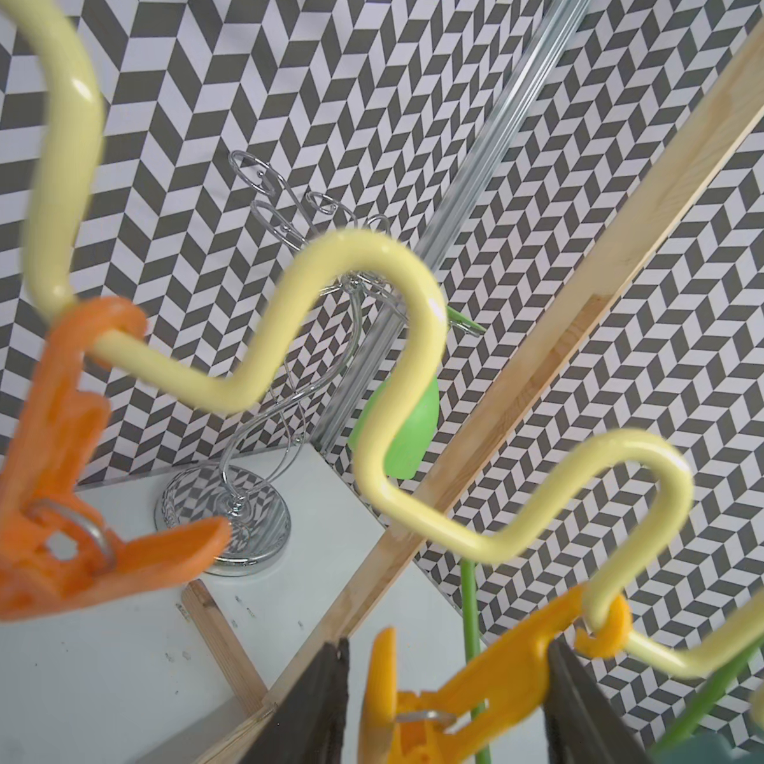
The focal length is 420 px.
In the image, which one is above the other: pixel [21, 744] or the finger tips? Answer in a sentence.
The finger tips appear above pixel [21, 744] in the image.

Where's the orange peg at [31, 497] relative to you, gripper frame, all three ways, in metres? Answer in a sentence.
Expressed in the hand's own frame, the displacement to the orange peg at [31, 497] is 0.080 meters left, 0.034 meters up and 0.008 meters forward.

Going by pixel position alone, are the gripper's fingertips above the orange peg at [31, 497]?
No.

